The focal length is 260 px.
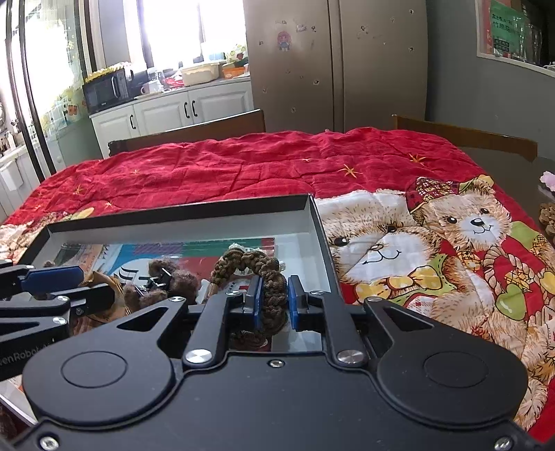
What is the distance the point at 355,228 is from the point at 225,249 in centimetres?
12.0

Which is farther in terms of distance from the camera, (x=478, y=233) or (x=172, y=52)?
(x=172, y=52)

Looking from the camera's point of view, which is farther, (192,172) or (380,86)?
(380,86)

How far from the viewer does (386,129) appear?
1189mm

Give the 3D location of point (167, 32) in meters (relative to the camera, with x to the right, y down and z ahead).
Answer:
(-0.897, -1.544, 1.583)

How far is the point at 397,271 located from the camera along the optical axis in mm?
187

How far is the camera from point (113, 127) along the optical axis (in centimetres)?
159.8

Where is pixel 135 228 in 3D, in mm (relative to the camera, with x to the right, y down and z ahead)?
(-141, 10, 232)

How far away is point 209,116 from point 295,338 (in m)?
1.660

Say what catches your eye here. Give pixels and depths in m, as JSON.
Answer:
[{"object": "red bear-print cloth", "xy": [434, 243], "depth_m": 0.207}, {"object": "brown braided scrunchie", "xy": [251, 265], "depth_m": 0.153}]

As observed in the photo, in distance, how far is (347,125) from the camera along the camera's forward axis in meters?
1.207

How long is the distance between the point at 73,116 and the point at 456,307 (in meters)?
2.430

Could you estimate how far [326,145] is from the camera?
0.397 m

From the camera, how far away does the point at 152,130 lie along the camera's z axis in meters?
1.616

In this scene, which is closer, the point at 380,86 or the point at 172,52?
the point at 380,86

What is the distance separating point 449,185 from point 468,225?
85 millimetres

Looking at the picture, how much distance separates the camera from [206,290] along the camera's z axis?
0.515ft

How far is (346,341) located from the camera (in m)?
0.062
